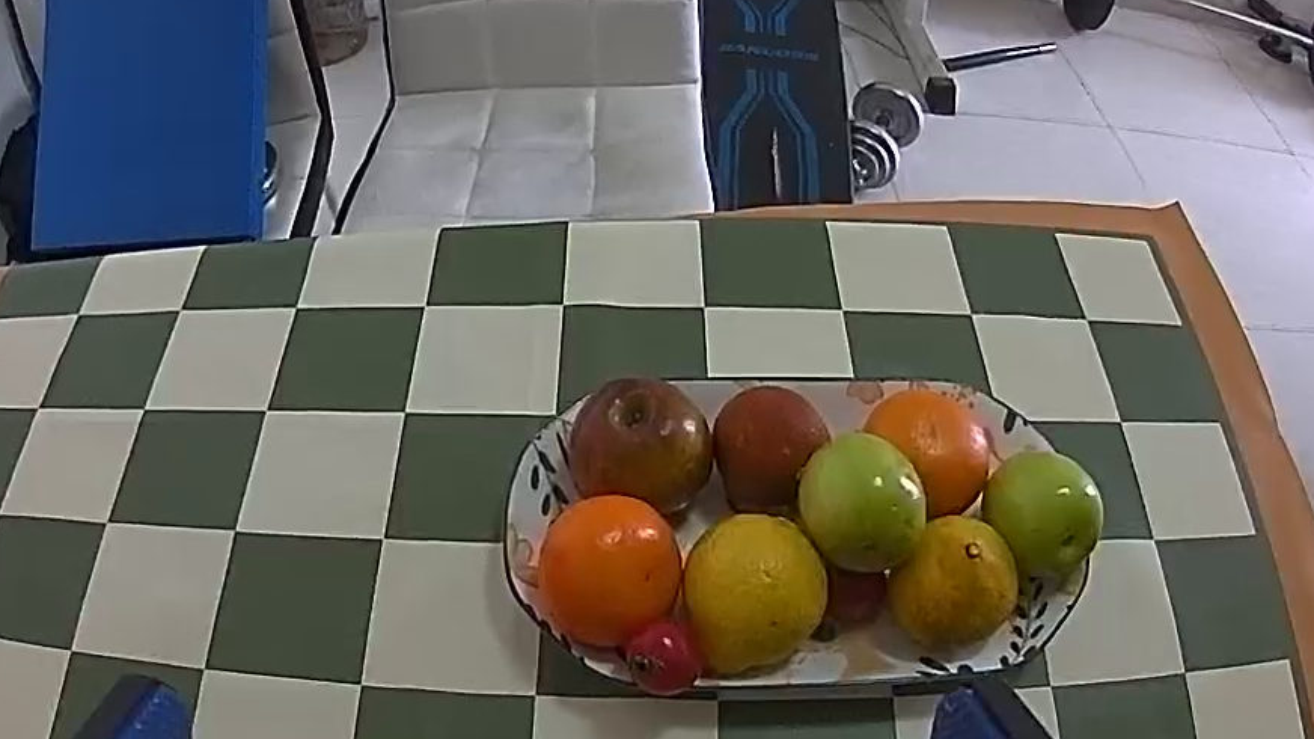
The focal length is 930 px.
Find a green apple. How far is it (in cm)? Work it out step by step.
Pixel: (862, 495)
Endpoints: (821, 447), (902, 560)
Span in pixels = √((902 - 821)² + (560 - 447)²) = 139 px
True span ≈ 5.6 cm
Distance from the camera = focal length × true span / span in pixels = 930 × 5.6 / 139 = 37.5 cm
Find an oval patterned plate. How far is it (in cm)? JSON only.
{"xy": [862, 658], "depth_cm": 37.0}
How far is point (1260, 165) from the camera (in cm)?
163.3
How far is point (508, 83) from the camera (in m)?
1.125
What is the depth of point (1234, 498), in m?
0.410
